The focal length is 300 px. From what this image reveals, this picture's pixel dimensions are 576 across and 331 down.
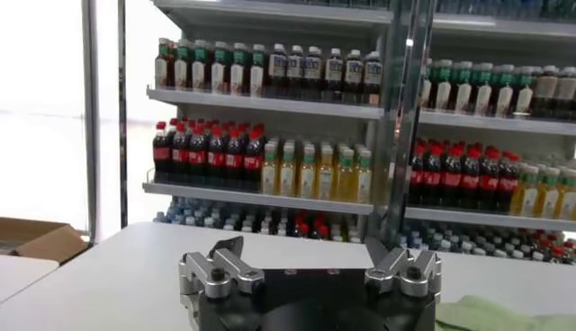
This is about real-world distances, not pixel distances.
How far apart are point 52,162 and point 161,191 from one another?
1272 millimetres

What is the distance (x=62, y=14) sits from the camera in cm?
170.4

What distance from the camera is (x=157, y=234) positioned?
1.836 feet

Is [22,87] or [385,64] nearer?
[385,64]

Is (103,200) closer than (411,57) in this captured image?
No

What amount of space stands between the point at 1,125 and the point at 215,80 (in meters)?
1.695

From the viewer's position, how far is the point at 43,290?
37.7 centimetres

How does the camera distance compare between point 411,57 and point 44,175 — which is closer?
point 411,57

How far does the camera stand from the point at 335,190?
3.759 ft

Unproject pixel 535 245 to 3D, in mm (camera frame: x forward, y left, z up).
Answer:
(1198, -1010, -305)

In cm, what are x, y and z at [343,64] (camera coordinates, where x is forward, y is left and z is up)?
(111.8, -20.8, 39.9)

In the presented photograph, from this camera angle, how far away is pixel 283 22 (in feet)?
4.010

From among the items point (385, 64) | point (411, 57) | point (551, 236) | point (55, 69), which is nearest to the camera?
point (411, 57)

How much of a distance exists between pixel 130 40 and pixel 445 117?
168.0 cm

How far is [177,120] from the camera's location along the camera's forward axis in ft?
4.094

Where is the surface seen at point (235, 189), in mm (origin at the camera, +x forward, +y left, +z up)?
(1151, 204, -74)

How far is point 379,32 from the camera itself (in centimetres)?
116.0

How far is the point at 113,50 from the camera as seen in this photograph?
170.1 centimetres

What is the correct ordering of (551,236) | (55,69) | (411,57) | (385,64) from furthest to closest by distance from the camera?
1. (55,69)
2. (551,236)
3. (385,64)
4. (411,57)

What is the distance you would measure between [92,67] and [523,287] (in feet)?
6.907

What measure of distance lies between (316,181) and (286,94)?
346 mm

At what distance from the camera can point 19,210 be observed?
1966 millimetres

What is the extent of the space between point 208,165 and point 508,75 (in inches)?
45.83
